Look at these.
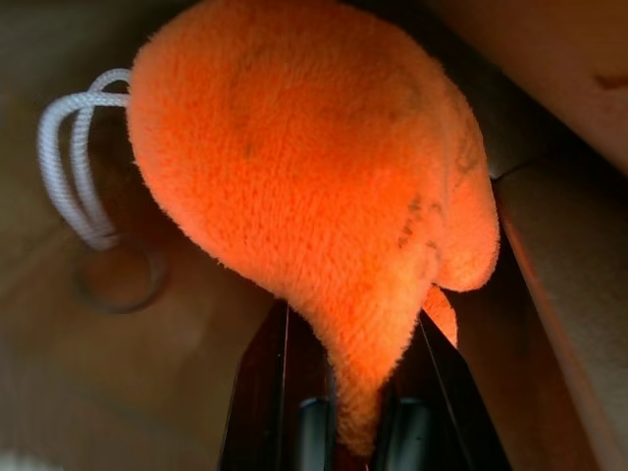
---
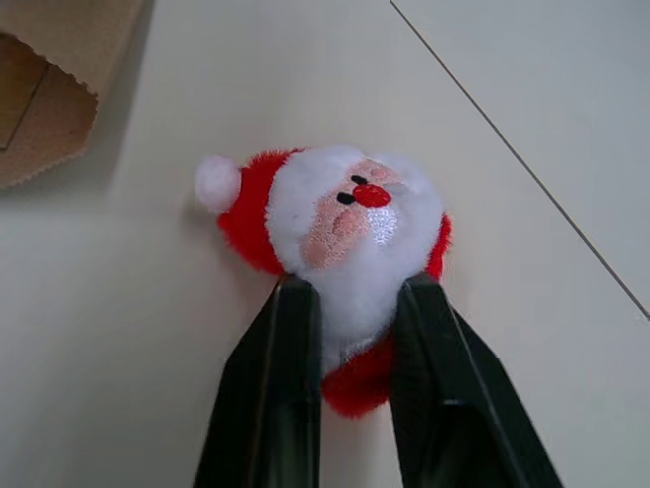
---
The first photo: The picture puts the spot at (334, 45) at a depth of 6.3 cm.
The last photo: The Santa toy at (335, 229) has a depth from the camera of 8.6 cm.
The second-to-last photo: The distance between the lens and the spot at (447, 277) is 10.1 cm.
